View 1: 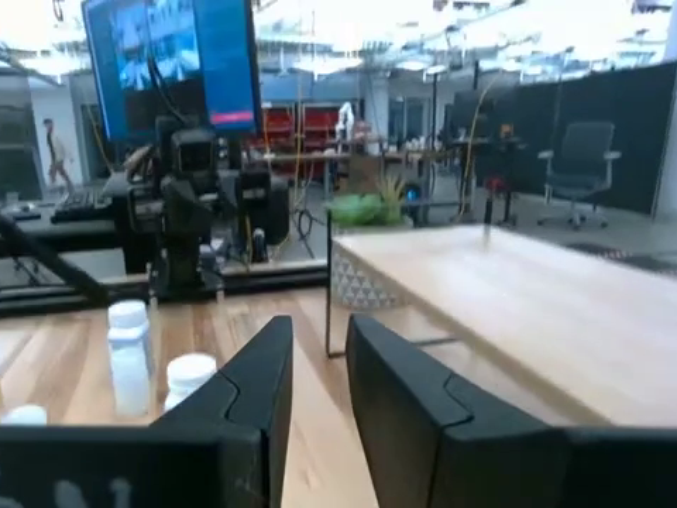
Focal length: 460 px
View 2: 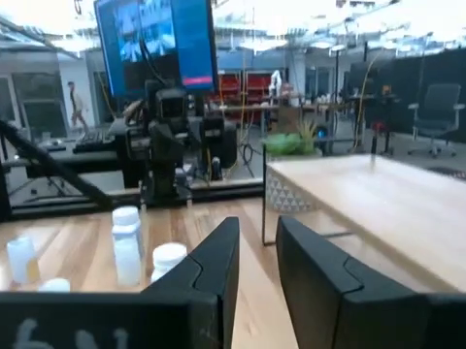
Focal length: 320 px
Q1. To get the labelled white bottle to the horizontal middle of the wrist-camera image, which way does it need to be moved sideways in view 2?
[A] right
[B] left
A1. A

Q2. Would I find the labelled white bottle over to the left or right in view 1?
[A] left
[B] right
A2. A

